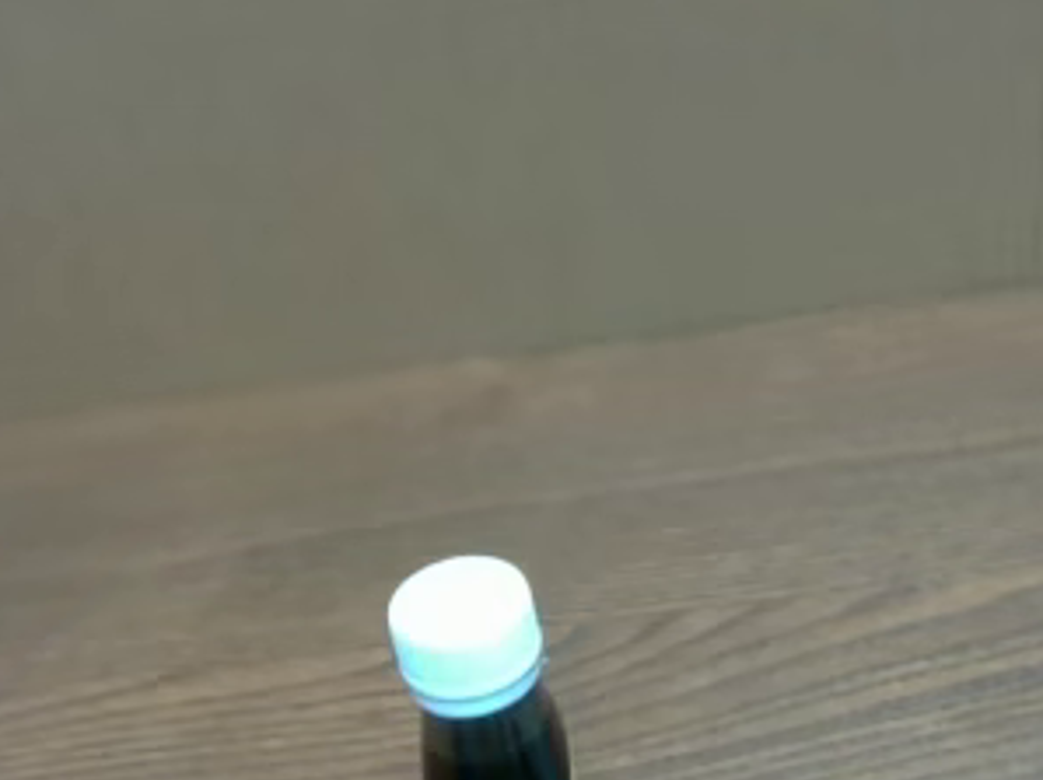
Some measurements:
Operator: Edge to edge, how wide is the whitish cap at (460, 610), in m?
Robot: To grasp the whitish cap at (460, 610), the gripper must open about 0.029 meters.
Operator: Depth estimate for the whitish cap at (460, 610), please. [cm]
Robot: The estimated depth of the whitish cap at (460, 610) from the camera is 23.1 centimeters.
